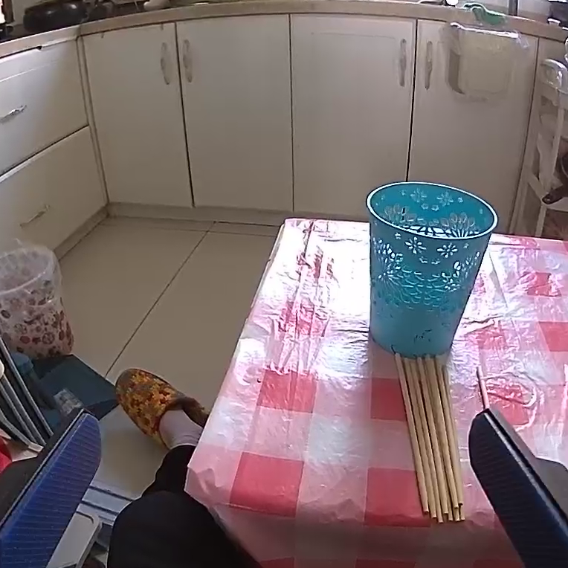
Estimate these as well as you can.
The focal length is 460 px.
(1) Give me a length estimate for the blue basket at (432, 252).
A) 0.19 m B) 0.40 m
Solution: A
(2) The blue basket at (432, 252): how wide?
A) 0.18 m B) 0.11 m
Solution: B
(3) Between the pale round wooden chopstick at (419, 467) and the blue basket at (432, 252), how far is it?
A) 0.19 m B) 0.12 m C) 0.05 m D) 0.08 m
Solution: A
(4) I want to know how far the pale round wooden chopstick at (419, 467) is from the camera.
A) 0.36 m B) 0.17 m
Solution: A
